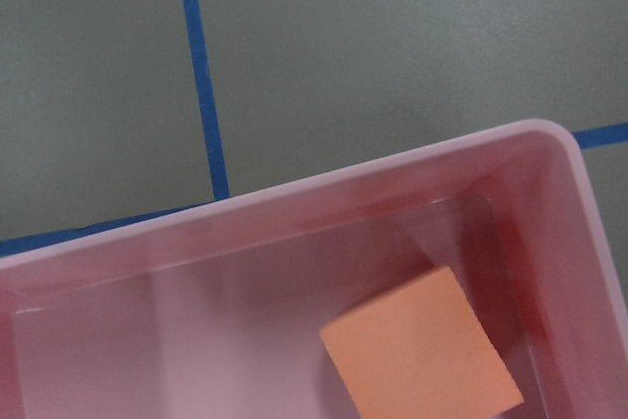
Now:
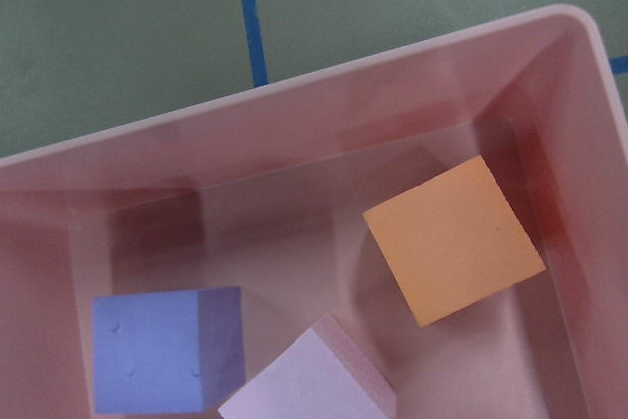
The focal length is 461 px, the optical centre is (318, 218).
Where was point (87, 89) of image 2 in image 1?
[27, 157]
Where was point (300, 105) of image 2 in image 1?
[241, 218]
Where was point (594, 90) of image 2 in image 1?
[576, 218]
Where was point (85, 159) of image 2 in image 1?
[3, 277]
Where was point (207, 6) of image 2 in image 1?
[154, 64]
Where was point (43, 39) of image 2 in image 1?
out of view
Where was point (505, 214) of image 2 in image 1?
[478, 337]
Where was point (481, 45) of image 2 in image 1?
[444, 160]
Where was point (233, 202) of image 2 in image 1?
[188, 286]
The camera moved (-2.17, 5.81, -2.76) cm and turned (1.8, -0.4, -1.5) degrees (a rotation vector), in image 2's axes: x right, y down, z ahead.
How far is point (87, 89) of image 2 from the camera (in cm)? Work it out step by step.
Match in image 1: (27, 157)
Lens distortion: small
With the camera's turn undone = (27, 157) rotated by (-1.8, 0.4, 1.5) degrees = (34, 164)
Parallax in y = 164 - 89 = 75 px
Pixels from centre = 164 - 218 = -54 px
Depth = (focal length * move down - pixels from centre * move ahead) / parallax = (461 * 5.81 - (-54) * (-2.76)) / 75 = (2678.41 - 149.04) / 75 = 2529.37 / 75 = 33.7 cm
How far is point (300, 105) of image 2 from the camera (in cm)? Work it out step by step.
Match in image 1: (241, 218)
Lens distortion: small
With the camera's turn undone = (241, 218) rotated by (-1.8, 0.4, 1.5) degrees = (244, 231)
Parallax in y = 231 - 105 = 126 px
Pixels from centre = 231 - 218 = 13 px
Depth = (focal length * move down - pixels from centre * move ahead) / parallax = (461 * 5.81 - 13 * (-2.76)) / 126 = (2678.41 - (-35.88)) / 126 = 2714.29 / 126 = 21.5 cm
